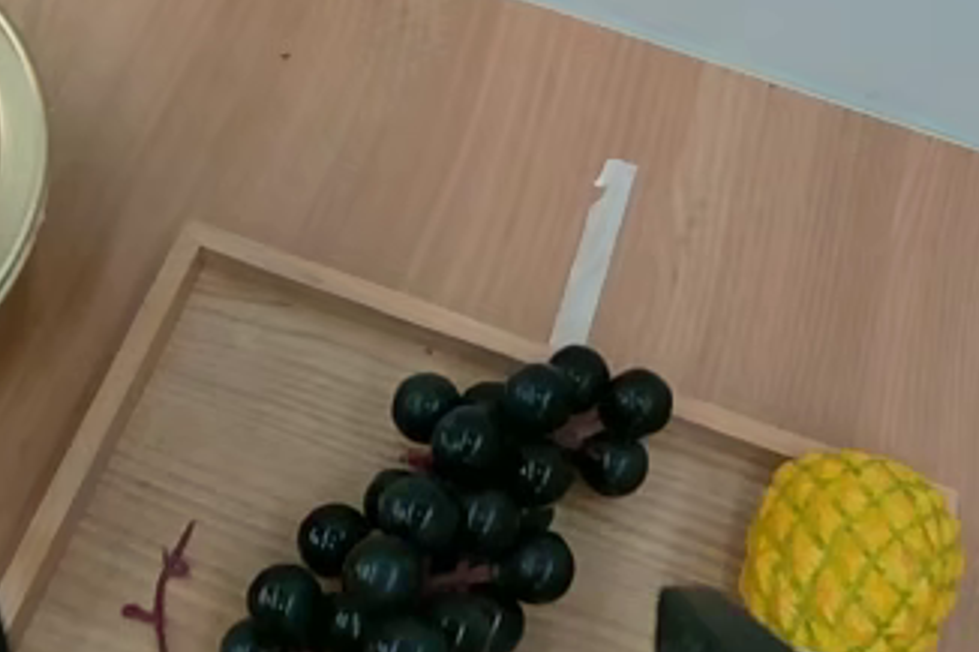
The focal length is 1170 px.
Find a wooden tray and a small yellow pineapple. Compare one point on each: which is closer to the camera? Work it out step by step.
Wooden tray: pixel (238, 410), depth ~ 36.6 cm
Small yellow pineapple: pixel (854, 566), depth ~ 30.7 cm
Depths: 30.7 < 36.6
Answer: small yellow pineapple
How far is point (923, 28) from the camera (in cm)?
40.7
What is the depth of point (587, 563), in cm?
35.7
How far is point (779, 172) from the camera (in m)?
0.436
